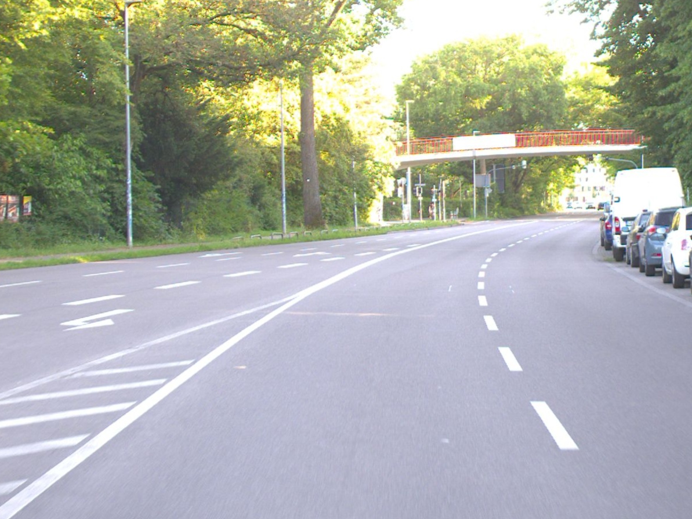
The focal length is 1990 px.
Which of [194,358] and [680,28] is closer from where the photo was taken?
[194,358]

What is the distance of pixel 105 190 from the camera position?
227 ft

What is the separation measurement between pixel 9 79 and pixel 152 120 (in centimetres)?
1370

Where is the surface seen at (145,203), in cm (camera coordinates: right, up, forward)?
(-752, 208, 7504)

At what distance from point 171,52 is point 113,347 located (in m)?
50.1

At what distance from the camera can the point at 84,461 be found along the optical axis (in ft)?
40.7

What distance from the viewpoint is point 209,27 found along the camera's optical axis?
70.8 metres

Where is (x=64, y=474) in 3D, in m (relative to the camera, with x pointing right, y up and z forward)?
(-1.66, -1.26, 11.85)

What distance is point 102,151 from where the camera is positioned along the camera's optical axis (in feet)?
230

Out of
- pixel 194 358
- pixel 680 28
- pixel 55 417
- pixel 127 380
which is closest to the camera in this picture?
pixel 55 417

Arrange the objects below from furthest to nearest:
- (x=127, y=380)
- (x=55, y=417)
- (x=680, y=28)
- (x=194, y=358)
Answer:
1. (x=680, y=28)
2. (x=194, y=358)
3. (x=127, y=380)
4. (x=55, y=417)

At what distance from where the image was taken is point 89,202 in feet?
220

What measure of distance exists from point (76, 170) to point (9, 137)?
354 inches

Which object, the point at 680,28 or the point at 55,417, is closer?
the point at 55,417

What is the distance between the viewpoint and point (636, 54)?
71635 millimetres

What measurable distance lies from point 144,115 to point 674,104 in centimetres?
1918

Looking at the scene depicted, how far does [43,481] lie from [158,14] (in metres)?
64.3

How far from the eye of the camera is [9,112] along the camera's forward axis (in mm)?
61627

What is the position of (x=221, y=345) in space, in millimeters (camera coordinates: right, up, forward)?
(-1378, -955, 22128)

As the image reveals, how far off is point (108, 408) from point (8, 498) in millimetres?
4629

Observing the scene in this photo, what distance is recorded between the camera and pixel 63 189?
64.8 metres

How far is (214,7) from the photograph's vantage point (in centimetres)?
7469
